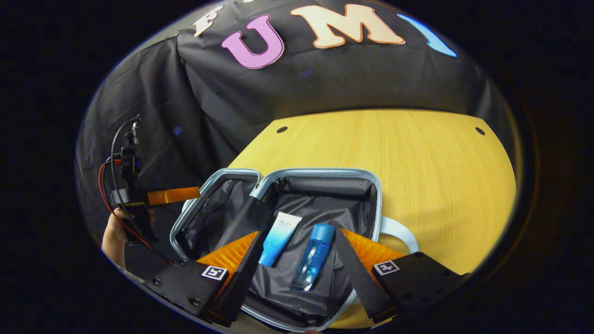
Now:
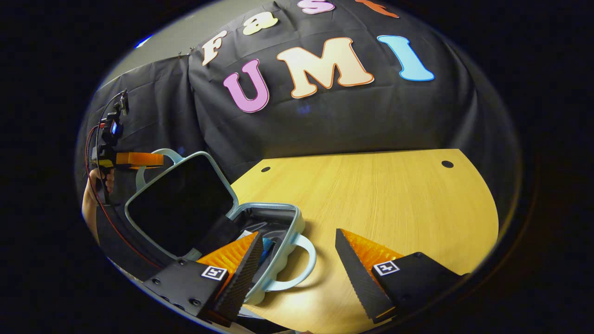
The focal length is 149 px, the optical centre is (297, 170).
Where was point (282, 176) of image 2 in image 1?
[306, 135]
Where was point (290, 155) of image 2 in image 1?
[310, 114]
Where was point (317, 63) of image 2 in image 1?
[341, 19]
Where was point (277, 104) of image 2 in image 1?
[294, 55]
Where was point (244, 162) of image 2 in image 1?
[252, 126]
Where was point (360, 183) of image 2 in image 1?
[407, 144]
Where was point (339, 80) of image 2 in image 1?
[370, 36]
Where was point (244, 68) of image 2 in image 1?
[249, 25]
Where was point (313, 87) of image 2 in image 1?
[341, 39]
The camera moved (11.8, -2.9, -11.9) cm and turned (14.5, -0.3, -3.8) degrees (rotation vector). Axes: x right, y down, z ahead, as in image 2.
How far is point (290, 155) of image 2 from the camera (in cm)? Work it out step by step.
In image 1: (310, 114)
Lens distortion: too large to triangulate
Estimated depth ~ 81.9 cm
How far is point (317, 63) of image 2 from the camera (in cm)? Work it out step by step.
In image 1: (341, 19)
Lens distortion: too large to triangulate
Estimated depth ~ 49.1 cm
